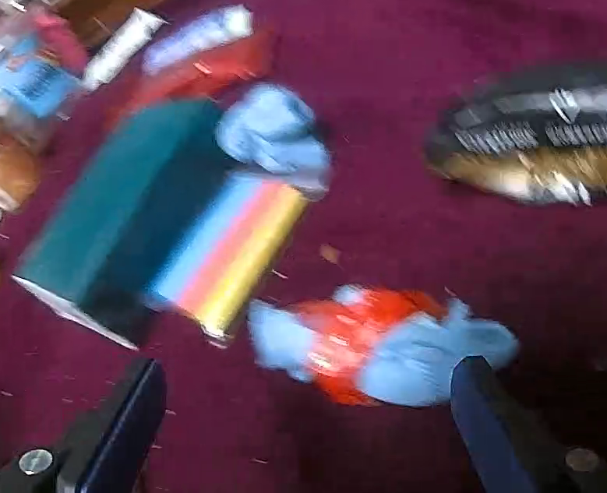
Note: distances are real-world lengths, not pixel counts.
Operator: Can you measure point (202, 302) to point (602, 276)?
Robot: 18 cm
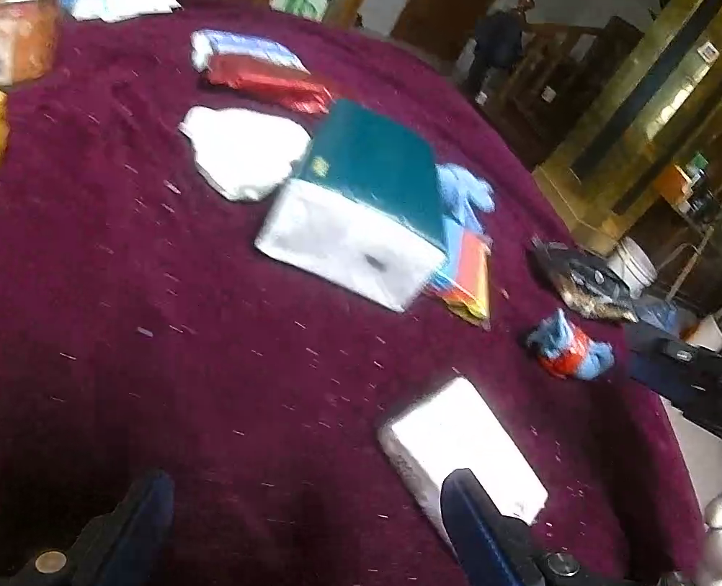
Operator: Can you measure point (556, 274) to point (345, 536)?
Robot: 30 cm
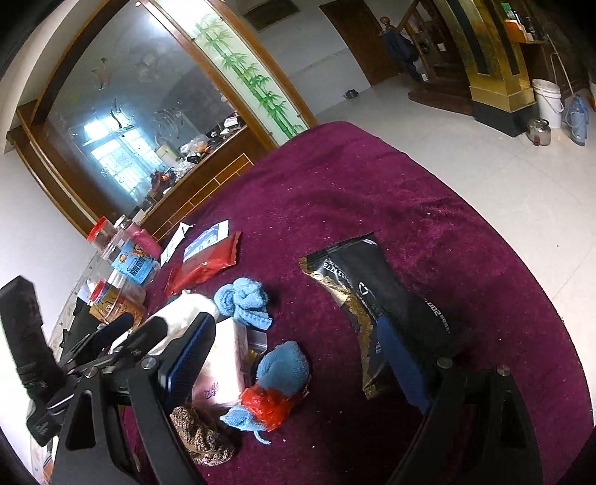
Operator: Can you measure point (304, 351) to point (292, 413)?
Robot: 5 cm
